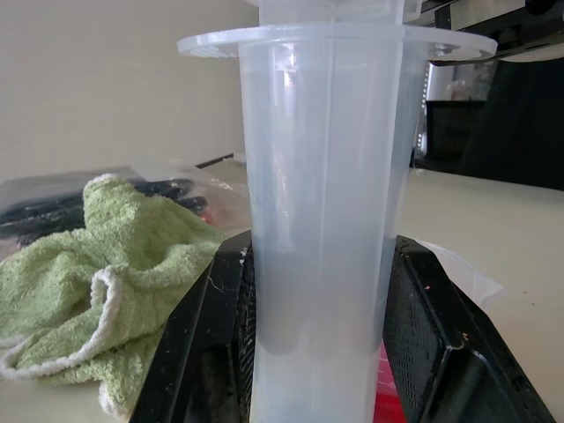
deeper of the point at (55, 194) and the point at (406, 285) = point at (55, 194)
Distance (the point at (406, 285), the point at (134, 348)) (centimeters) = 24.2
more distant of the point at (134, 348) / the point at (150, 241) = point at (150, 241)
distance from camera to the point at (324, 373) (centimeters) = 8.6
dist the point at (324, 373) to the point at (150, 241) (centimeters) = 31.2
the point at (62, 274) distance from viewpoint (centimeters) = 30.5
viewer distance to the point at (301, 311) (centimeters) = 8.0
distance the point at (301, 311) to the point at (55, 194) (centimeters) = 41.9
